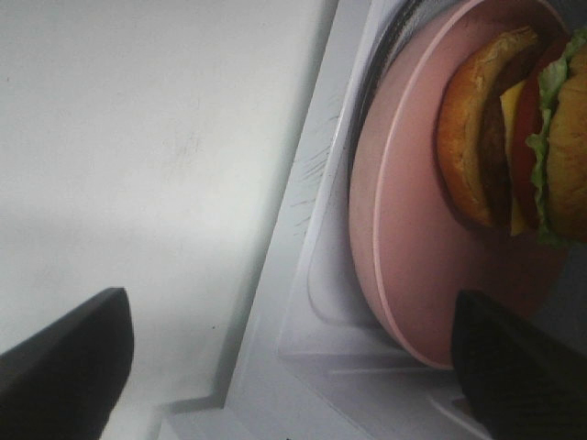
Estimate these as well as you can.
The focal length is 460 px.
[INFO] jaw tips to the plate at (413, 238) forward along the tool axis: 0.13 m
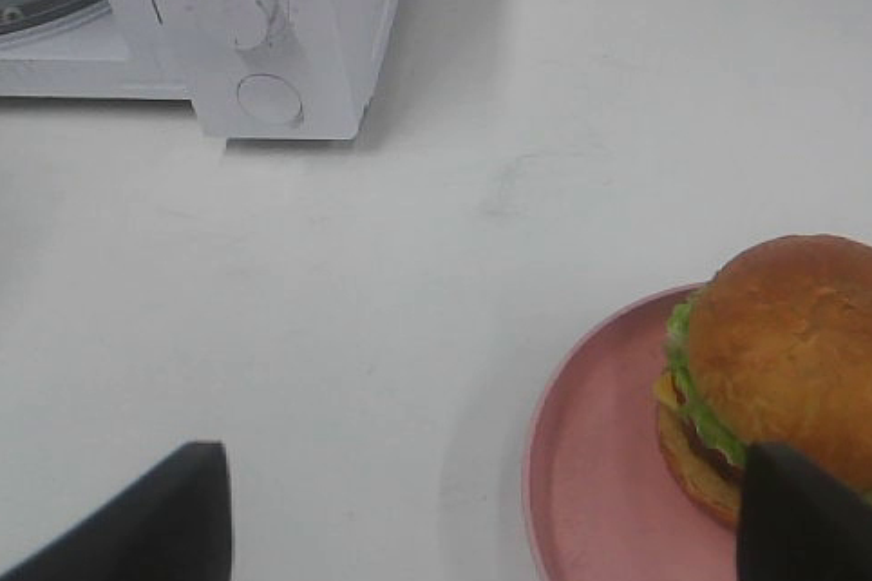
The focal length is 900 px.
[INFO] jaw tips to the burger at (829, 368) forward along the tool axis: 0.17 m
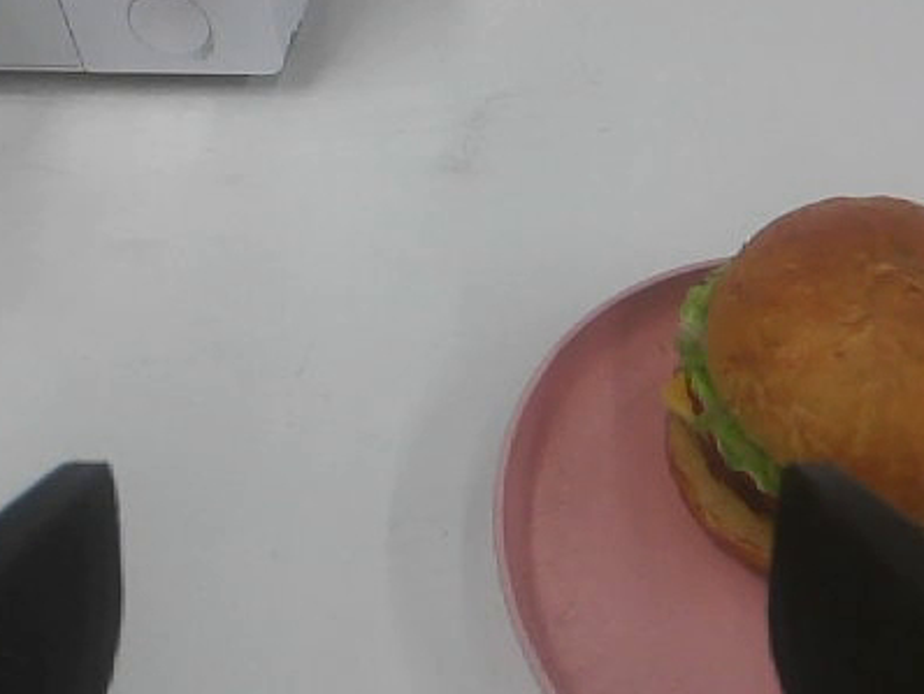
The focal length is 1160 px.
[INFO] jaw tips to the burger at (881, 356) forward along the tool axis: 0.17 m
